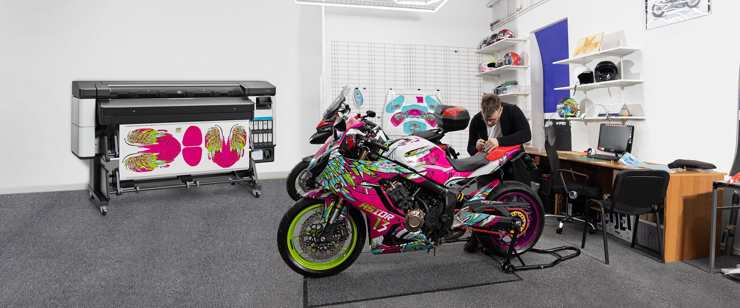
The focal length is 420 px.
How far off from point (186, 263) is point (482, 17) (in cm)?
527

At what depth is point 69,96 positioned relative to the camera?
5172 mm

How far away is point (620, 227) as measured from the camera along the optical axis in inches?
132

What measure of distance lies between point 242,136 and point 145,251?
203 centimetres

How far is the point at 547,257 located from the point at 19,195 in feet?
18.9

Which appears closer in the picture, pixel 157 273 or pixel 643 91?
pixel 157 273

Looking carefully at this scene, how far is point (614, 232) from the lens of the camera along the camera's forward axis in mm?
3438

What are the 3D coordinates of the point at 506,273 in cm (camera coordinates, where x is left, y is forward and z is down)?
(-85, 259, 74)

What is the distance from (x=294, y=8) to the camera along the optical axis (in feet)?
19.4

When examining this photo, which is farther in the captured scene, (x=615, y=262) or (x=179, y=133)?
(x=179, y=133)

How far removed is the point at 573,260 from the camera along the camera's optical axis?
2.83 meters

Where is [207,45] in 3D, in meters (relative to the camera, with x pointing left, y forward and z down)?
(2.19, 5.63, -1.47)

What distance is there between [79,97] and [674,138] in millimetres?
5552

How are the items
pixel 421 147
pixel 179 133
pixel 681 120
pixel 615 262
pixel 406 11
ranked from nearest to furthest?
pixel 421 147 → pixel 615 262 → pixel 681 120 → pixel 179 133 → pixel 406 11

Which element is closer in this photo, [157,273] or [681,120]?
[157,273]

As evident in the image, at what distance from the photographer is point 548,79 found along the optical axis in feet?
16.7

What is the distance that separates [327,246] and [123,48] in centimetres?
449

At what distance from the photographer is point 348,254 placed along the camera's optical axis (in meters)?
2.49

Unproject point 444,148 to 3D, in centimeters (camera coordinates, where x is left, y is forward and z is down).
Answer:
(-53, 299, -4)

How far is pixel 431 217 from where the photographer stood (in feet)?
7.94

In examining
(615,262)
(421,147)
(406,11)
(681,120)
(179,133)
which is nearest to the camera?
(421,147)

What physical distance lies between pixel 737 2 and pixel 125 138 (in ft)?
17.7

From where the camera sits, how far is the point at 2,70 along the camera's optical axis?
490 centimetres
